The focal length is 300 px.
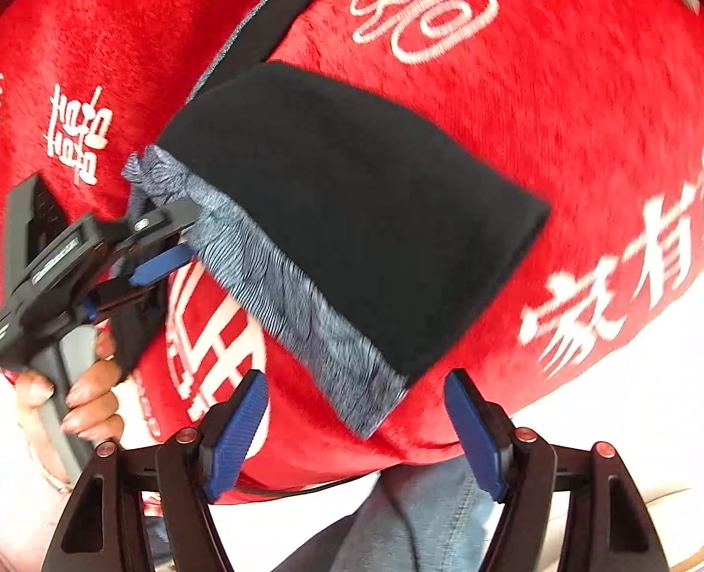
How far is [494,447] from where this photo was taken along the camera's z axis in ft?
0.22

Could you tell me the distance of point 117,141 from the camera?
321mm

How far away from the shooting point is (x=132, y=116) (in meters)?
0.31

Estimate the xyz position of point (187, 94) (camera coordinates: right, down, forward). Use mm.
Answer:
(-245, -289, 336)

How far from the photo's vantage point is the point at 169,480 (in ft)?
0.16

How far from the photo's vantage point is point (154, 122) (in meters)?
0.34

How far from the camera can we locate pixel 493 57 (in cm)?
11.8

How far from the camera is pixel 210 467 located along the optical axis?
0.06 m

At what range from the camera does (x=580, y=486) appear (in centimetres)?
5.0

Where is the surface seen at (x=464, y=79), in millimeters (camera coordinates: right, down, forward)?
(61, -114, 130)

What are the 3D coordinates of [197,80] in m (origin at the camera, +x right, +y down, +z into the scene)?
(-0.226, -0.306, 0.327)

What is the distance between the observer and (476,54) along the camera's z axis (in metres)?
0.12

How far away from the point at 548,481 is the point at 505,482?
1.1cm
